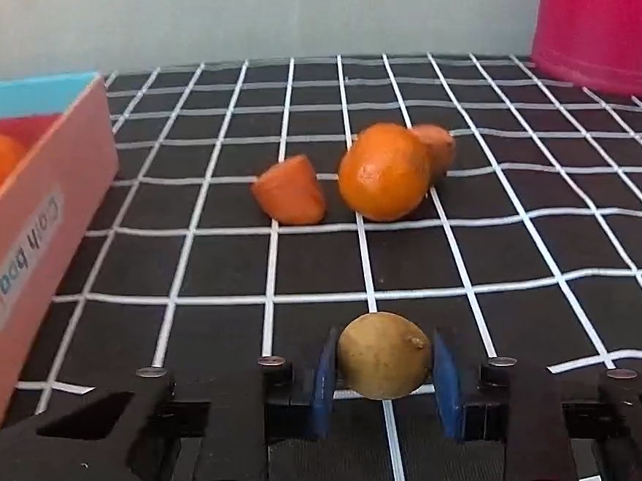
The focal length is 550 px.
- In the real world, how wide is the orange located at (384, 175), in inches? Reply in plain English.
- The orange located at (384, 175) has a width of 1.5 inches.
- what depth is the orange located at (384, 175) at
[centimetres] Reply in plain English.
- From where the picture was taken, the orange located at (384, 175) is about 22.0 centimetres away.
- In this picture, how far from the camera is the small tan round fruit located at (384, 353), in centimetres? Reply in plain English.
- From the viewpoint of this photo, the small tan round fruit located at (384, 353) is 12.4 centimetres away.
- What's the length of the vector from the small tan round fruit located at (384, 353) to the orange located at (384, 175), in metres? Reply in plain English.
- The small tan round fruit located at (384, 353) and the orange located at (384, 175) are 0.107 metres apart.
